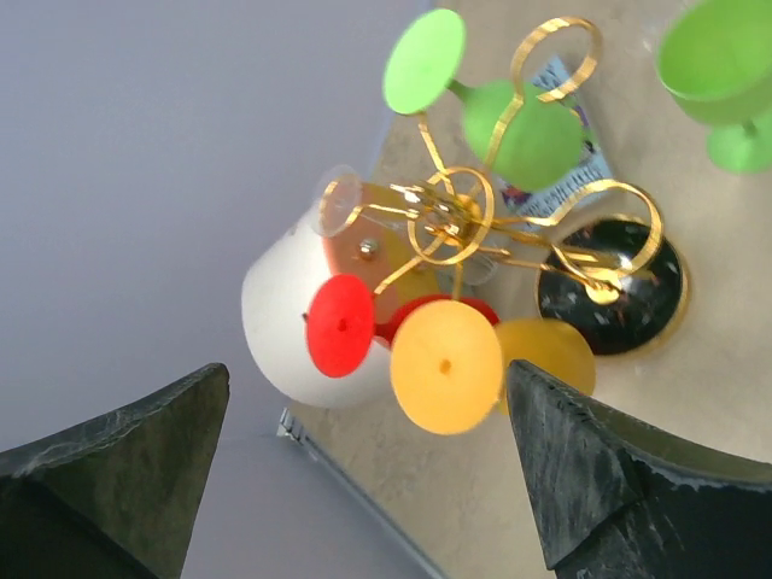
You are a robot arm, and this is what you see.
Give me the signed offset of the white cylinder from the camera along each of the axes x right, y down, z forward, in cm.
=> (-11.6, -1.1, 49.8)
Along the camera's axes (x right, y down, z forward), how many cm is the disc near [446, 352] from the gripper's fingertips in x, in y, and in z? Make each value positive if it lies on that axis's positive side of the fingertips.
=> (4.0, 0.9, 12.4)
